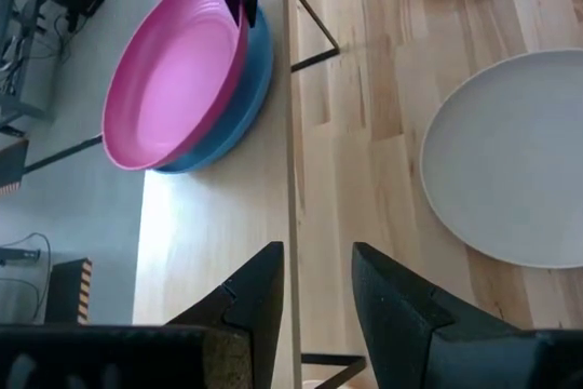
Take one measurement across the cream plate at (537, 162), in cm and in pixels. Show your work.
Real span ≈ 21.0 cm
Edges: (526, 54), (526, 265)
Apparent span = 265 − 54 = 211 px
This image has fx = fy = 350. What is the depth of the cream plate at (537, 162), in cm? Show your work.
Depth = focal length × real span ÷ apparent span = 350 × 21.0 ÷ 211 = 34.8 cm
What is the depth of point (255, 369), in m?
0.06
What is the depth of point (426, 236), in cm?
36.9
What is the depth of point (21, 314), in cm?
234.6
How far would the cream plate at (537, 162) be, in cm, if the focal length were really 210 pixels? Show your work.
Depth = focal length × real span ÷ apparent span = 210 × 21.0 ÷ 211 = 20.9 cm
